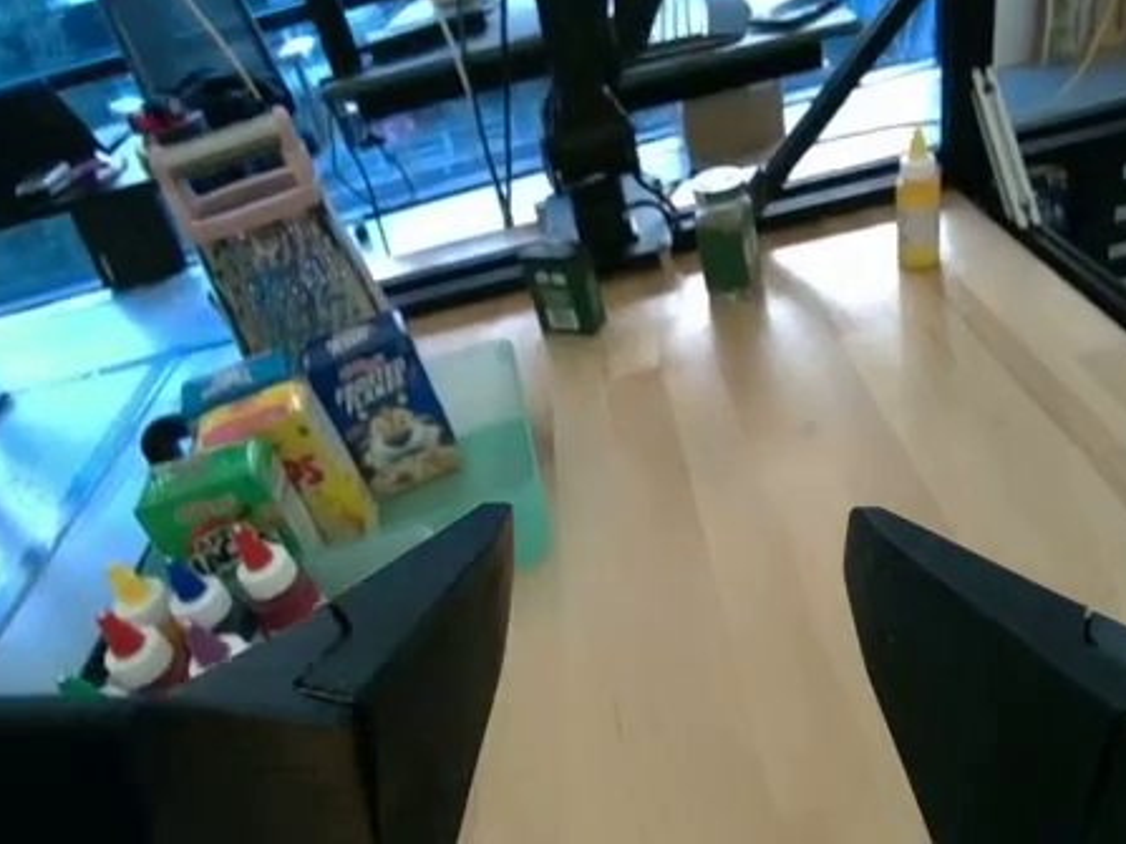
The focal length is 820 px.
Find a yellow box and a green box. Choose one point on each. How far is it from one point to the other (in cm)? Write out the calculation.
Yellow box: at (278, 416), depth ≈ 49.7 cm
Green box: at (217, 490), depth ≈ 46.4 cm
Offset in the image plane ≈ 4.6 cm
Depth offset = 49.7 − 46.4 = 3.3 cm
Total distance = √(offset in the image plane² + depth offset²) = √(4.6² + 3.3²) = 5.7 cm
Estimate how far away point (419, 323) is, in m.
0.828
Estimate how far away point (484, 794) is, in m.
0.404
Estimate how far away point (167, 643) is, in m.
0.411
